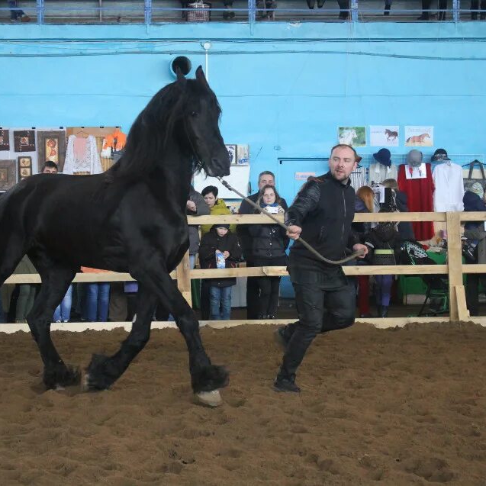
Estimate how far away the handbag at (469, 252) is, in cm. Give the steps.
Edges: (470, 239), (469, 263)
True span ~ 30.6 cm
Span in the image = sqrt((470 - 469)**2 + (263 - 239)**2) = 24 px
Focal length ~ 750 px
Distance = focal length * true span / span in the image = 750 * 30.6 / 24 = 956.2 cm
